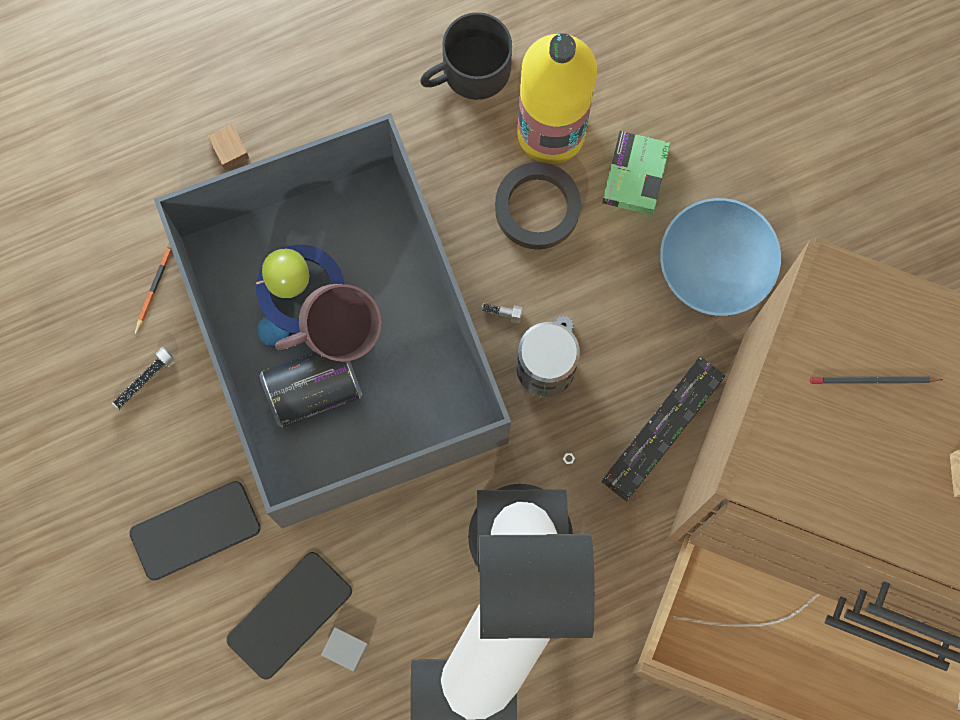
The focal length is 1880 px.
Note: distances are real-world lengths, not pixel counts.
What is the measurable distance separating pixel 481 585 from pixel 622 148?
839 millimetres

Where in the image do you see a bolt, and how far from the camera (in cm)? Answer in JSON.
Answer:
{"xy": [145, 376], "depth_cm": 234.6}

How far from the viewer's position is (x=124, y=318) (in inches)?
93.62

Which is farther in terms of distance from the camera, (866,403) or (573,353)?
(573,353)

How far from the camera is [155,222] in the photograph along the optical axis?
2402 mm

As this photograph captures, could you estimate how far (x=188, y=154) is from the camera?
95.24 inches

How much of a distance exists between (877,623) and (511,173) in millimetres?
747

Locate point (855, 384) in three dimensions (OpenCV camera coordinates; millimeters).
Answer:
(377, 25, 1890)

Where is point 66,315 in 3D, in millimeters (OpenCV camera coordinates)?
(-522, -56, 2378)

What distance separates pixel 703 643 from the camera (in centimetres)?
228.9

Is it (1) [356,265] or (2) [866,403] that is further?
(1) [356,265]

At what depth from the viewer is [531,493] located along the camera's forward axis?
2218 millimetres

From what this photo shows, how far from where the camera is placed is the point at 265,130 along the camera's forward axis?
242.6 centimetres

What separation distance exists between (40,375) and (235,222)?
311 millimetres

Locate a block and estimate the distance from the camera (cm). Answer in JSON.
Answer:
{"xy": [228, 146], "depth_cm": 239.6}

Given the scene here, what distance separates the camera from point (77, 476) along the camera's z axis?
2.340 m

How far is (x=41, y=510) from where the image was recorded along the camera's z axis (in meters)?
2.331

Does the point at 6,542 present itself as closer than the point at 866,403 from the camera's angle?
No

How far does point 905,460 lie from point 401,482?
0.693 metres
